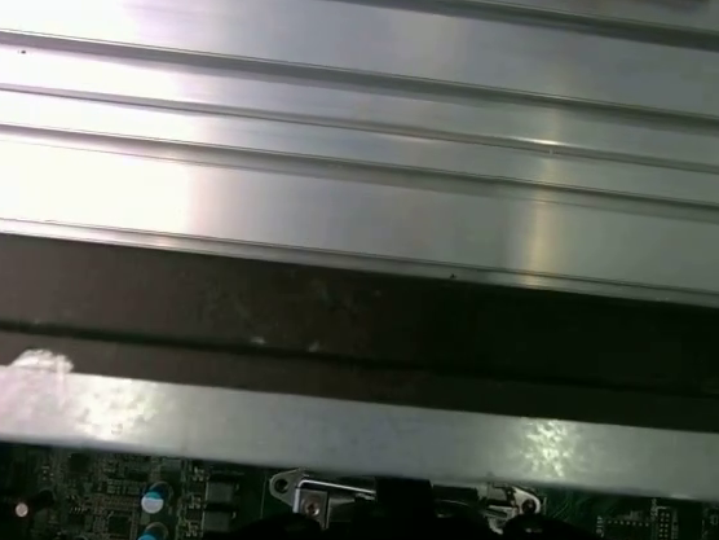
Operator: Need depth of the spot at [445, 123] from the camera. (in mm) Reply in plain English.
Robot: Seen from the camera, the spot at [445, 123] lies at a depth of 228 millimeters.
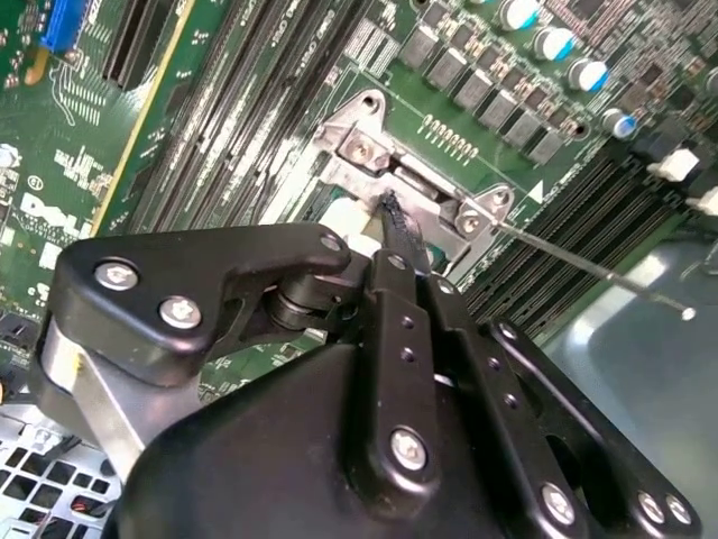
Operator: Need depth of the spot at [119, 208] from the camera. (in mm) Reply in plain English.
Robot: Seen from the camera, the spot at [119, 208] lies at a depth of 136 millimeters.
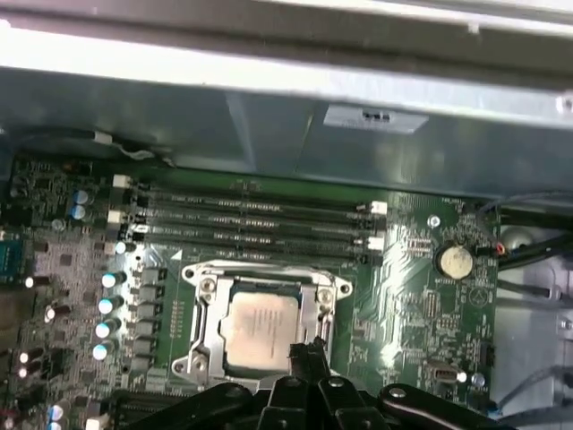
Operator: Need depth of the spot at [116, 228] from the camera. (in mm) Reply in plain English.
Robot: Seen from the camera, the spot at [116, 228] lies at a depth of 199 millimeters.
